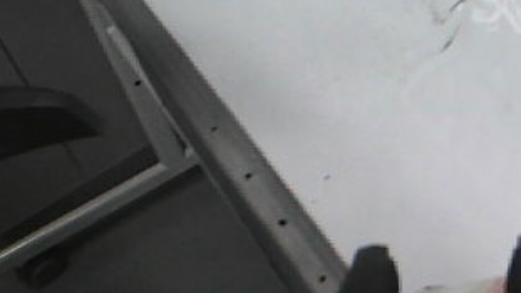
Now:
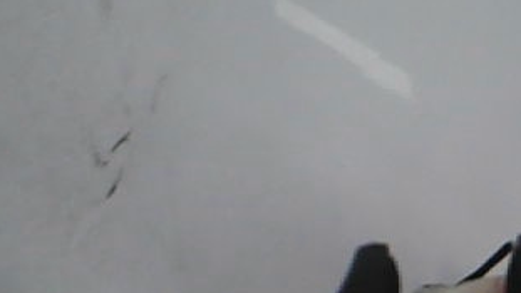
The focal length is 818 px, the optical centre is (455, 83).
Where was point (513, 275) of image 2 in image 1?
on the gripper
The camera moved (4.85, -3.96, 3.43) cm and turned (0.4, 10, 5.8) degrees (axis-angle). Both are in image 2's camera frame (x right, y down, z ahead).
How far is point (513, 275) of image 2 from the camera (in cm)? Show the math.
Match in image 1: it moves with the camera, so can't triangulate
Depth by eye ≈ 10.4 cm
